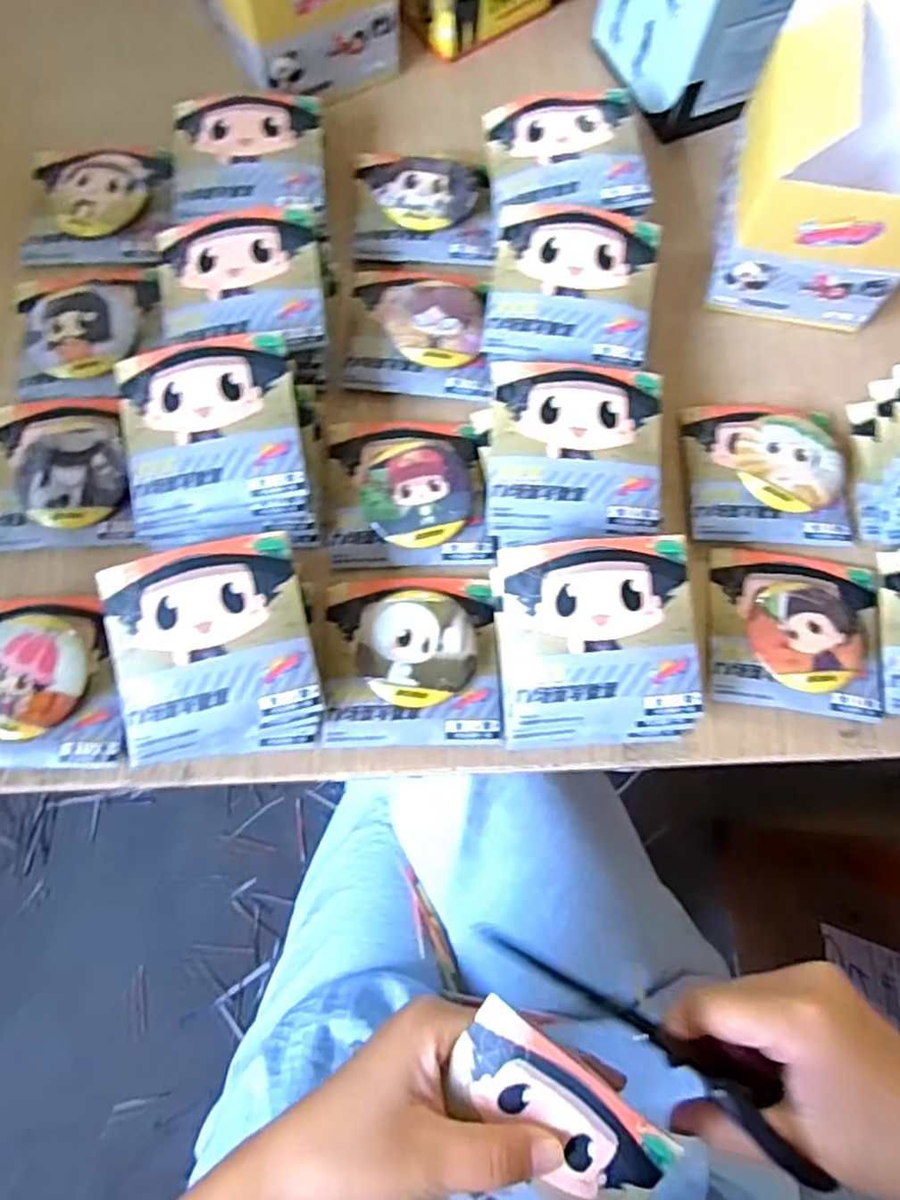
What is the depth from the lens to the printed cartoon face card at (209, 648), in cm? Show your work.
Edge pixels: (195, 544), (235, 755)
Real span parallel to the image plane ≈ 9.6 cm
Span in the image = √((235 − 195)² + (755 − 544)²) = 215 px
Focal length ≈ 700 px
Distance from the camera = focal length × real span / span in the image = 700 × 9.6 / 215 = 31.3 cm
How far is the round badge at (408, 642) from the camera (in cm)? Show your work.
Edge pixels: (355, 649), (478, 649)
Real span parallel to the image plane ≈ 5.9 cm
Span in the image = 478 − 355 = 123 px
Distance from the camera = focal length × real span / span in the image = 700 × 5.9 / 123 = 33.6 cm
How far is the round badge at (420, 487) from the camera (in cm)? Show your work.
Edge pixels: (357, 487), (483, 487)
Real span parallel to the image plane ≈ 6.5 cm
Span in the image = 483 − 357 = 126 px
Distance from the camera = focal length × real span / span in the image = 700 × 6.5 / 126 = 36.1 cm
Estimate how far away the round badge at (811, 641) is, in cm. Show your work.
Edge pixels: (738, 606), (868, 607)
Real span parallel to the image plane ≈ 6.4 cm
Span in the image = √((868 − 738)² + (607 − 606)²) = 130 px
Distance from the camera = focal length × real span / span in the image = 700 × 6.4 / 130 = 34.5 cm
